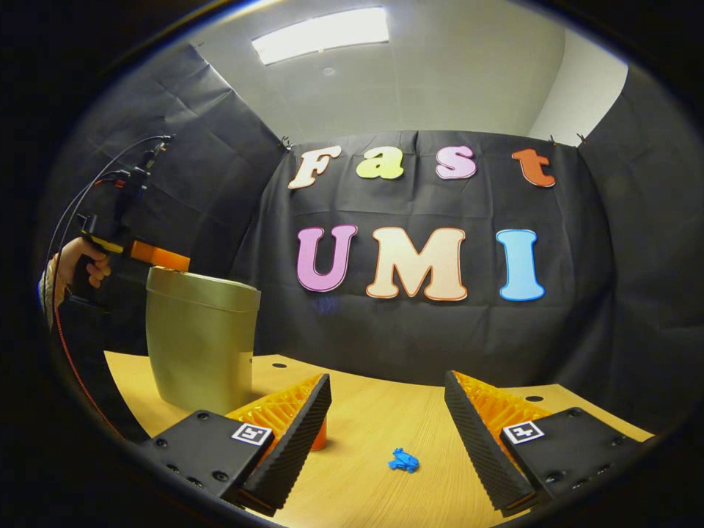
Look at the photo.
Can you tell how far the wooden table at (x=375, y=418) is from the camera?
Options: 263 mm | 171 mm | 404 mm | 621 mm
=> 404 mm
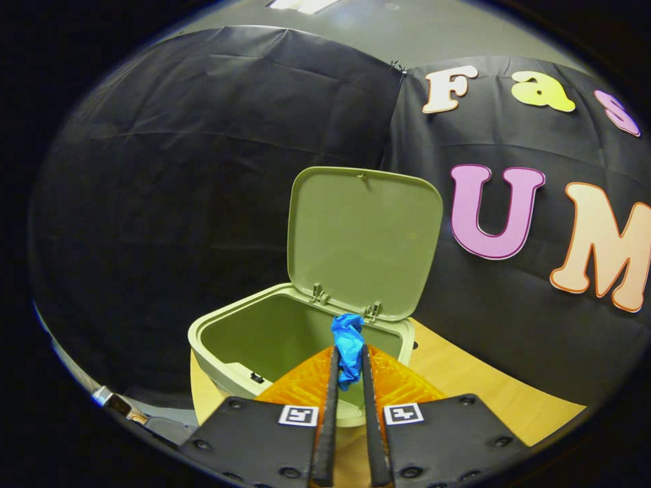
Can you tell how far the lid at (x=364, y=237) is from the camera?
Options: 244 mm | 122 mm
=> 244 mm
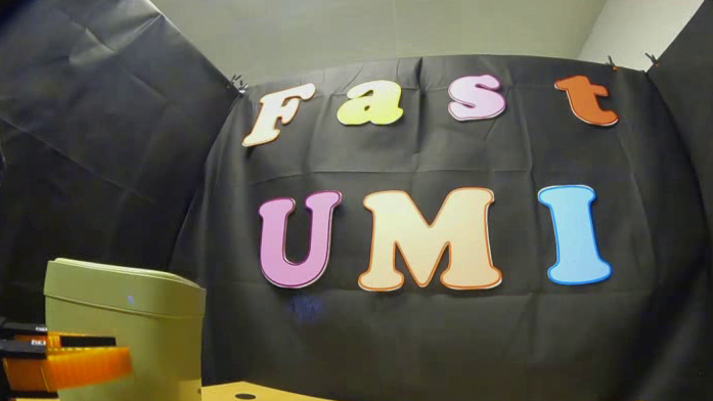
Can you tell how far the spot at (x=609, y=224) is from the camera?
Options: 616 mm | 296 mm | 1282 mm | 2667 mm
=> 616 mm
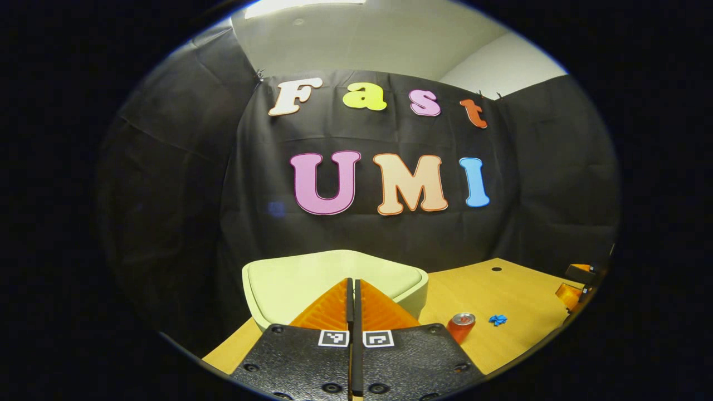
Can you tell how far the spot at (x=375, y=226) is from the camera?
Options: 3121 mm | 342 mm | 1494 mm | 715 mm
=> 715 mm
